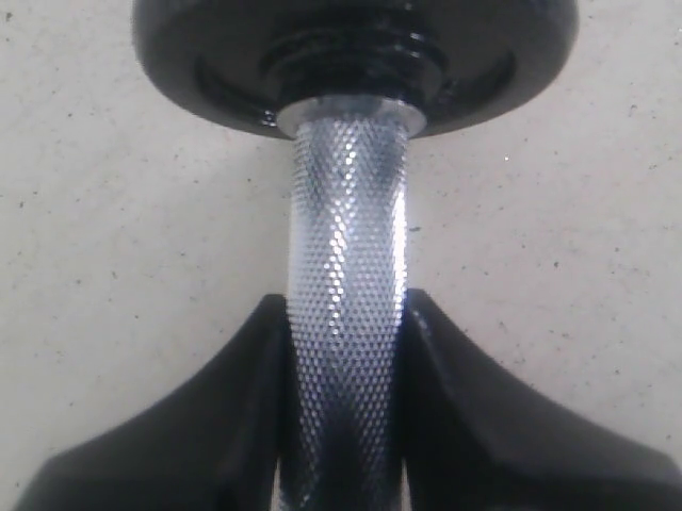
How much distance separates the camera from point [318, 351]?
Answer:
10.0 cm or so.
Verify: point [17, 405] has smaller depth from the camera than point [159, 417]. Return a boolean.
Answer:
False
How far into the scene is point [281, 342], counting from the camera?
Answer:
Close to 10.3 cm.
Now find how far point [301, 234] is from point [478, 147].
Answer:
I'd say 7.9 cm.
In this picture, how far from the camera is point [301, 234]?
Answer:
About 10.6 cm.
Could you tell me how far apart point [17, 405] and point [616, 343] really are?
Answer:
18.0 cm or so.
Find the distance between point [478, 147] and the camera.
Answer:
Somewhere near 16.1 cm.
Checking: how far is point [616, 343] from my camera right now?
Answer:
Around 15.0 cm.
